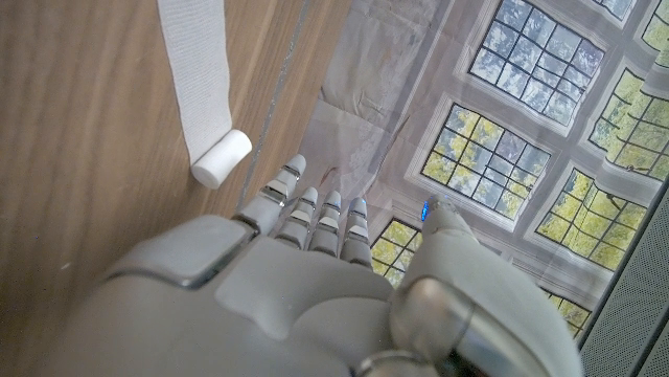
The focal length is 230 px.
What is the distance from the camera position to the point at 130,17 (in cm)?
10.3

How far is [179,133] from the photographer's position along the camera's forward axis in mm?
159

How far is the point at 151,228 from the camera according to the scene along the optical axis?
0.546 ft

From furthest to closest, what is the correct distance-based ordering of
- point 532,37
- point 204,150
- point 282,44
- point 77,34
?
point 532,37 > point 282,44 > point 204,150 > point 77,34

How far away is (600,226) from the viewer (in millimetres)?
619

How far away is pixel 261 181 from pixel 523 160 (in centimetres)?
59.4

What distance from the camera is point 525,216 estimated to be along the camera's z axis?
22.81 inches

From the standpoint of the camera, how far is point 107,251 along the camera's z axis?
5.39 inches

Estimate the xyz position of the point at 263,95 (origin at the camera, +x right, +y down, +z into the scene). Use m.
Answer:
(-0.085, -0.106, 0.265)

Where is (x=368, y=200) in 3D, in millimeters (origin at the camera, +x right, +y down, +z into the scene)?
(72, 9, 565)

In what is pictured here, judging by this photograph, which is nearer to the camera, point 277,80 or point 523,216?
point 277,80

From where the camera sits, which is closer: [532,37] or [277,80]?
[277,80]

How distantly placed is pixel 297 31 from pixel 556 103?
0.605m

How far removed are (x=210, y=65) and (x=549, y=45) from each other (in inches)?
27.39

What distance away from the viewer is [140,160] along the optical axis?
13.6 cm

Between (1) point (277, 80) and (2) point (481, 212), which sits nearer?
(1) point (277, 80)

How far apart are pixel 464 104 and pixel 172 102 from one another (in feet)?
1.860

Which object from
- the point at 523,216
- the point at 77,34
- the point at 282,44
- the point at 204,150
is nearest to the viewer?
the point at 77,34

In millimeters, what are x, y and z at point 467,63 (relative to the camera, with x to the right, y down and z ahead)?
(289, -275, 519)

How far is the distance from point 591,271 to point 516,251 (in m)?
0.241

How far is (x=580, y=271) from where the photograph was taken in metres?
0.637

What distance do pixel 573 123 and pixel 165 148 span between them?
0.781m

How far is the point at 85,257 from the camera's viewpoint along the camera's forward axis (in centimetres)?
12.5
